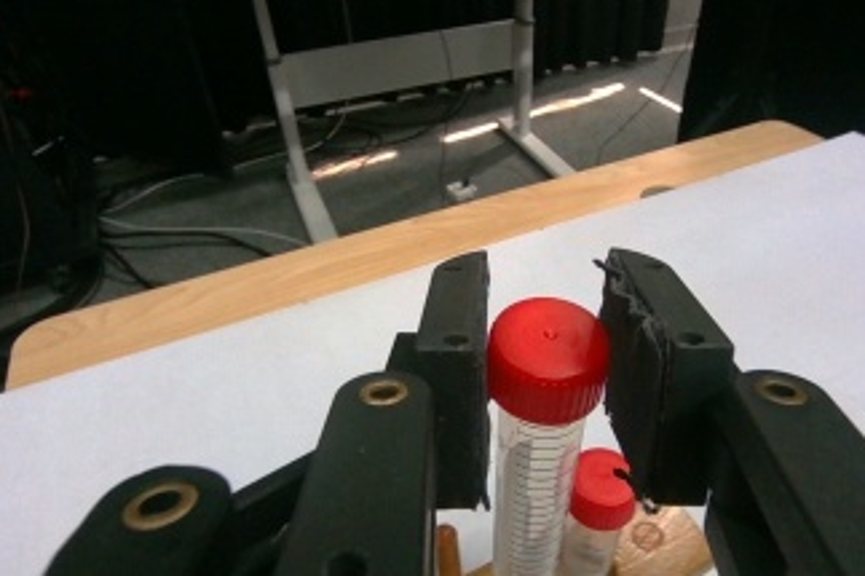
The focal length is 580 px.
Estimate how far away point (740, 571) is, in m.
0.07
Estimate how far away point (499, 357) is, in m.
0.09
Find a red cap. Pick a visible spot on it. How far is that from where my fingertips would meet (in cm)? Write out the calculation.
Where the fingertips would meet: at (542, 321), depth: about 11.4 cm
Red cap: at (601, 491), depth: about 15.9 cm
Ahead = object depth - fingertip depth = 15.9 - 11.4 = 4.5 cm
Right of the fingertips: about 2.0 cm
Down from the fingertips: about 5.0 cm
Straight-line distance = sqrt(ahead^2 + right^2 + down^2) = sqrt(4.5^2 + 2.0^2 + 5.0^2) = 7.0 cm
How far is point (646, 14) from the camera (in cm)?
250.9
